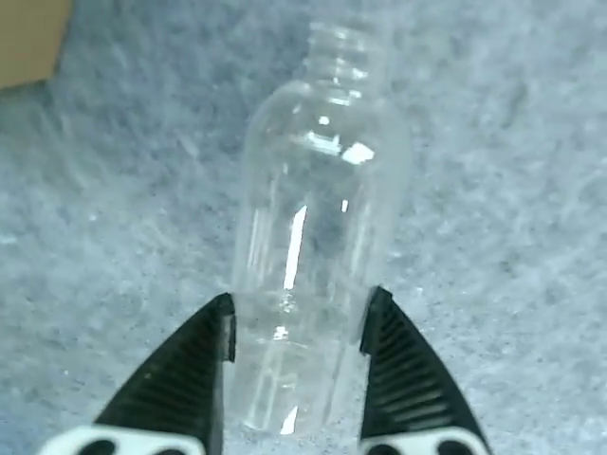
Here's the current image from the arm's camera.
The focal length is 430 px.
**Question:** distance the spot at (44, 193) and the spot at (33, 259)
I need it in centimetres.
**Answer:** ~2.4 centimetres

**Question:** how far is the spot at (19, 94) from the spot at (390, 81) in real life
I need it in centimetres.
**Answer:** ~10.2 centimetres

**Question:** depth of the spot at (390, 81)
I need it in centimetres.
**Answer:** ~11.5 centimetres

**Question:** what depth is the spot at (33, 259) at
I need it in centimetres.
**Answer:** ~13.9 centimetres

